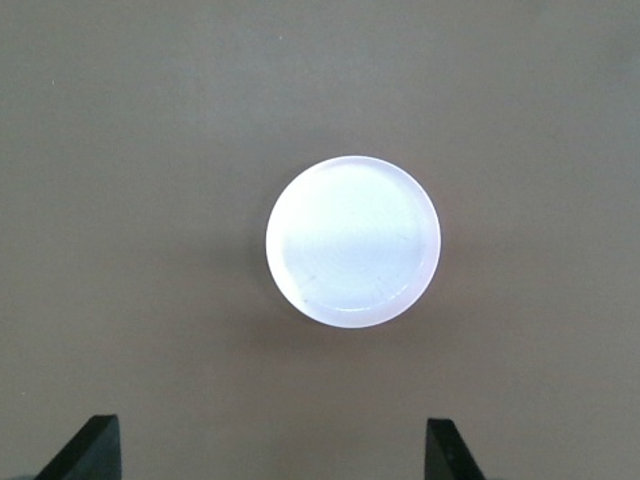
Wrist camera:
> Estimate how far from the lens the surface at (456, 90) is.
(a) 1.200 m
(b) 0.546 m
(b) 0.546 m
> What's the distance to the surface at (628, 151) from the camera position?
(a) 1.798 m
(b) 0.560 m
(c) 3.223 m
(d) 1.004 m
(b) 0.560 m
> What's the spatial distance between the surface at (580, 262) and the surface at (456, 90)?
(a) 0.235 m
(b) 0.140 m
(a) 0.235 m
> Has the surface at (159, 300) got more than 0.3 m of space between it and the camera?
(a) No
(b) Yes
(b) Yes
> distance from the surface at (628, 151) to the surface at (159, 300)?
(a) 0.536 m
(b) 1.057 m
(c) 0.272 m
(a) 0.536 m
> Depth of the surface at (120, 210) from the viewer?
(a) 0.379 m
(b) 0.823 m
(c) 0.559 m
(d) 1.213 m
(c) 0.559 m
